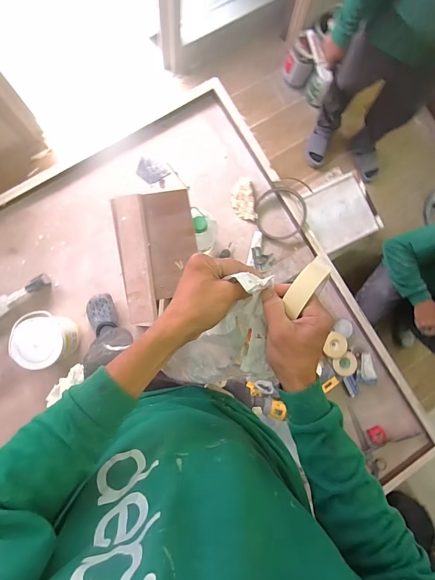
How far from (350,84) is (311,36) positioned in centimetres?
55.9

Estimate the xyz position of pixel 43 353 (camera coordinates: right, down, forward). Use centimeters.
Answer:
(-60.8, 22.0, 113.6)

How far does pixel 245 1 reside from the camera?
1666mm

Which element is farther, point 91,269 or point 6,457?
point 91,269

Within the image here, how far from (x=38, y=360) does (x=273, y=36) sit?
1928mm

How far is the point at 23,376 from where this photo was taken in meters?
1.32

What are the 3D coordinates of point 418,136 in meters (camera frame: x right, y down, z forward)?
(1.165, -0.887, 1.886)

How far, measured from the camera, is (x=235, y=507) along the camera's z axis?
287 millimetres

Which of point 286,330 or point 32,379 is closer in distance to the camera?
point 286,330

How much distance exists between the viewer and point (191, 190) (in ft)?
4.65

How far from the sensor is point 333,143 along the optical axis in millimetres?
1774

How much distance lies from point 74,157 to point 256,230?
110.2cm

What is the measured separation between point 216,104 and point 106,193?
1.993 ft

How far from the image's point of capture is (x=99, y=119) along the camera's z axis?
1.79 meters

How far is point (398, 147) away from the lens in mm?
2015

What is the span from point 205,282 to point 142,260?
2.412 feet

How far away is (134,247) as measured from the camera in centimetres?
103.5

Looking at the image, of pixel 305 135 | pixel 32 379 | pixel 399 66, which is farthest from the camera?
pixel 305 135

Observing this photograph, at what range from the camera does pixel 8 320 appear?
52.22 inches

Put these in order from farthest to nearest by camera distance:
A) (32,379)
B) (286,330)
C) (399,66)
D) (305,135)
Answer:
1. (305,135)
2. (32,379)
3. (399,66)
4. (286,330)

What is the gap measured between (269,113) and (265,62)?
0.25 metres

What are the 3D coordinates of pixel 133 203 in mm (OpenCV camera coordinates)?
(-263, -272, 1023)

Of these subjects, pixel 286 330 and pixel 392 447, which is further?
pixel 392 447
